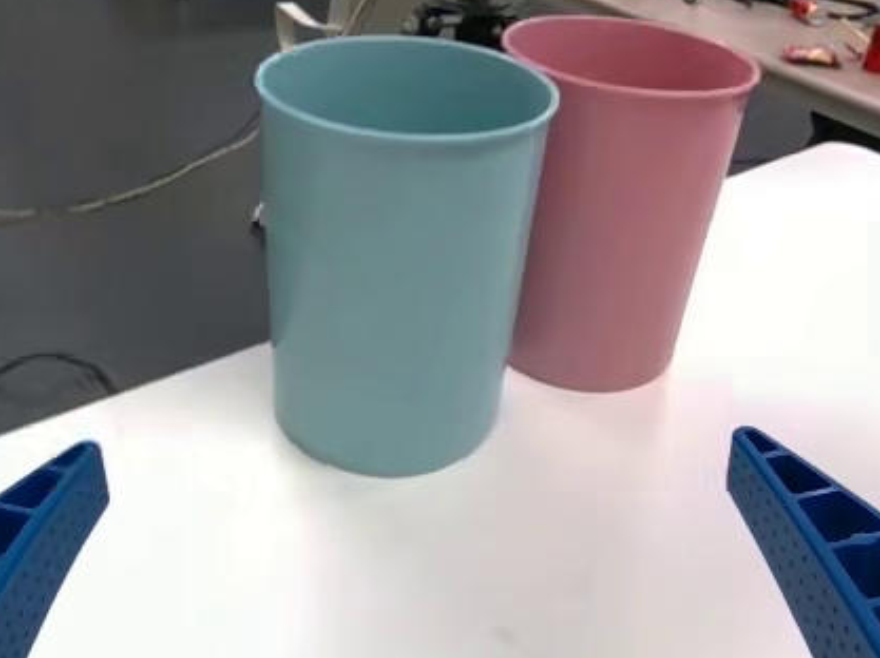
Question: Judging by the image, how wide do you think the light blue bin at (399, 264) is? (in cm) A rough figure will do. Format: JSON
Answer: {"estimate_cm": 14}

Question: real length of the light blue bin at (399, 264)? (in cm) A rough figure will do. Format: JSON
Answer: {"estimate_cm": 27}

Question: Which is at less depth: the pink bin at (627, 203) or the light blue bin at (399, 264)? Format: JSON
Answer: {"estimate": "light blue bin"}

